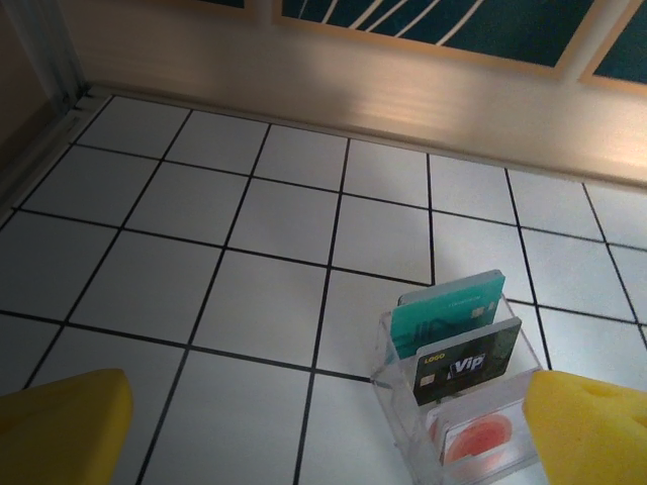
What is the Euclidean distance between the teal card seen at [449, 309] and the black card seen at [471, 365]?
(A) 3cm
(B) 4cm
(B)
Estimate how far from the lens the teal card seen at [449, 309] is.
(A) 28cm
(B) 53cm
(A)
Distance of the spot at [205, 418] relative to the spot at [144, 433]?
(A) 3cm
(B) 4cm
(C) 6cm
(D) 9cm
(B)
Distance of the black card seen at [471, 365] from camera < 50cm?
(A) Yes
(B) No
(A)
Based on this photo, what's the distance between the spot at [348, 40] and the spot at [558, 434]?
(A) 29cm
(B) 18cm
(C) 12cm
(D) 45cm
(D)
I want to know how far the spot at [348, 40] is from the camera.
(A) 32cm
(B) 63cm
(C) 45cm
(C)
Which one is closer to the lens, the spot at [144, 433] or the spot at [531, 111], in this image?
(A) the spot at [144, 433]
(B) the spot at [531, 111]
(A)
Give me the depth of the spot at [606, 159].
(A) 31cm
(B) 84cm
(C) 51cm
(C)
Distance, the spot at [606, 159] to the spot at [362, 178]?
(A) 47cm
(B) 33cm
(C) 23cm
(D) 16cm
(B)
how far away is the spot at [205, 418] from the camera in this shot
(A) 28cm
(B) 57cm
(A)
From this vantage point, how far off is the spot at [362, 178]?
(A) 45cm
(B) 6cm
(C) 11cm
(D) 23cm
(A)
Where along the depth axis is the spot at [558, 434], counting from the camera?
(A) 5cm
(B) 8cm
(B)
